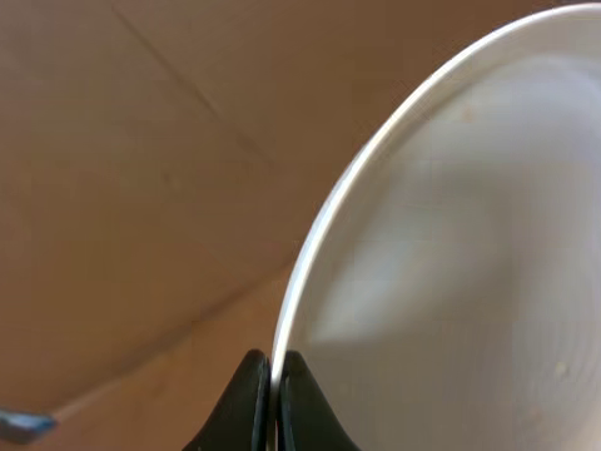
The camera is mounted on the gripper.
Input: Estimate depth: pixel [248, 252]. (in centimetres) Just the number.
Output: 60
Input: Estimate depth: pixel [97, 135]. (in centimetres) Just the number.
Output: 44
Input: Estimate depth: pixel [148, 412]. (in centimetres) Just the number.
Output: 63
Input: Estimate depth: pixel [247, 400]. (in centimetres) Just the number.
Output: 7
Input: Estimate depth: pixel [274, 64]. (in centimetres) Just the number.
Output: 44
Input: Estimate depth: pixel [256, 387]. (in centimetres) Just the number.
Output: 7
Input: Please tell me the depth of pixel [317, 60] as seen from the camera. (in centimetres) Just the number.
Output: 45
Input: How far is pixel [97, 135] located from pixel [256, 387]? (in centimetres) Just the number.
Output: 44
